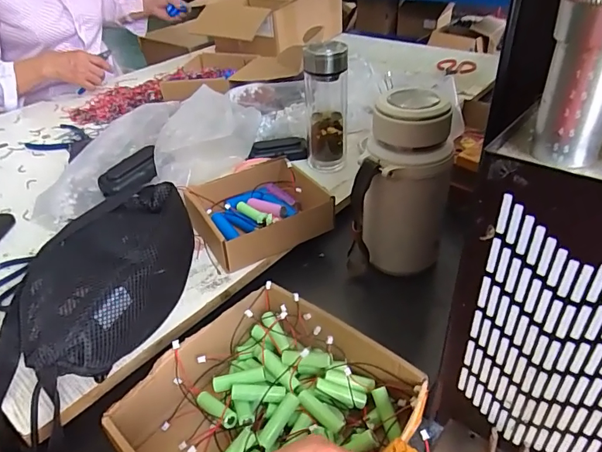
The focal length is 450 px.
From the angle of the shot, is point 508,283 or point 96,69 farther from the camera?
point 96,69

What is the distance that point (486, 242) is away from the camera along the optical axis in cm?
14.1

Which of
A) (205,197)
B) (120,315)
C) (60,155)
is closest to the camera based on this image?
(120,315)

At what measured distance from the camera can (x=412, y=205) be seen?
50.6cm

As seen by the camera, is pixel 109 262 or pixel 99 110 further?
pixel 99 110

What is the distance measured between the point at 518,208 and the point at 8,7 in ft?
4.330

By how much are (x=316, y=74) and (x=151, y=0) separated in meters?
1.080

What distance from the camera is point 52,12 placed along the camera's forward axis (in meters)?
1.144

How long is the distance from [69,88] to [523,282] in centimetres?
128.1

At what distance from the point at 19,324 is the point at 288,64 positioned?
65.4 cm

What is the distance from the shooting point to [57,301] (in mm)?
450

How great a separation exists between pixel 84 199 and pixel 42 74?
57.7 centimetres

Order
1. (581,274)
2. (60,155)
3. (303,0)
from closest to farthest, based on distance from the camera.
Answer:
(581,274)
(60,155)
(303,0)

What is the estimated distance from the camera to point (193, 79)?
0.961 m

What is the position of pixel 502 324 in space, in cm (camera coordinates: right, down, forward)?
(6.9, 3.4, 15.4)

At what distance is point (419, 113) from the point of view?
45.4 cm

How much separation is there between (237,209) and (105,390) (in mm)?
282

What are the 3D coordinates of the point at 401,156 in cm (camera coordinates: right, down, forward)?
(11.0, -7.6, 49.0)

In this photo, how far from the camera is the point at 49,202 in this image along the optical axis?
0.635m

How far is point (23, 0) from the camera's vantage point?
1117 mm

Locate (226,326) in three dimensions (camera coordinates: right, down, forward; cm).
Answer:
(-7.7, 10.4, 46.3)

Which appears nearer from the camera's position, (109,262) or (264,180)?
(109,262)

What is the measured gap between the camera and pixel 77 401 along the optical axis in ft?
1.381
